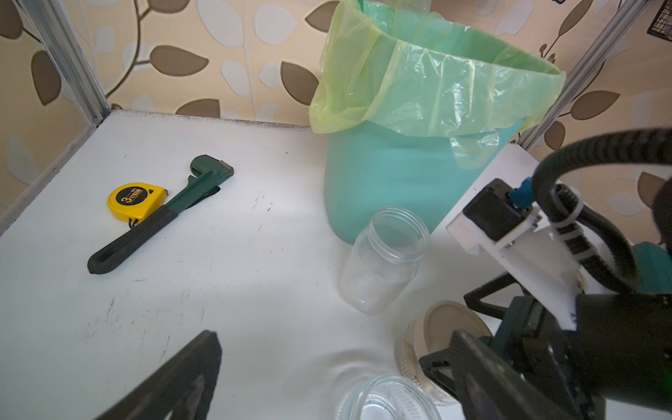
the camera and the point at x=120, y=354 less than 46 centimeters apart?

Yes.

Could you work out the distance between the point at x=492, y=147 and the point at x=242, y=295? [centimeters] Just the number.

30.0

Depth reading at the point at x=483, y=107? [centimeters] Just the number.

18.5

